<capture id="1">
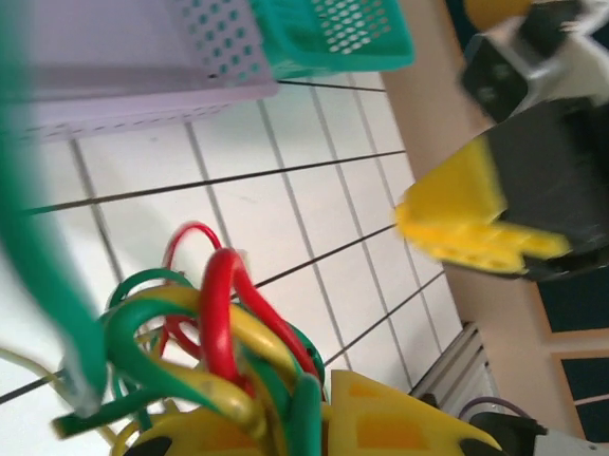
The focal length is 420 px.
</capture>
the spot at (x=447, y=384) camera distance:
583 mm.
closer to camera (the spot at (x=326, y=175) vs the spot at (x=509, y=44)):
The spot at (x=509, y=44).
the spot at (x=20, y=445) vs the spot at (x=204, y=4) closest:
The spot at (x=20, y=445).
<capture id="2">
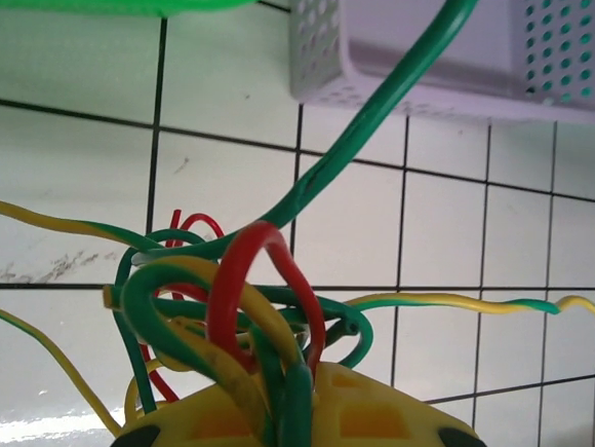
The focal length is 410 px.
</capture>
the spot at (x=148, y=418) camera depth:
66 mm.
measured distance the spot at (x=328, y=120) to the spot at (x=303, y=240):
93 mm.
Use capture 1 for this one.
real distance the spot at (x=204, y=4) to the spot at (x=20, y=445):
336 mm.
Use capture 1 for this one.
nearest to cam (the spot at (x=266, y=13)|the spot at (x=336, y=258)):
The spot at (x=266, y=13).
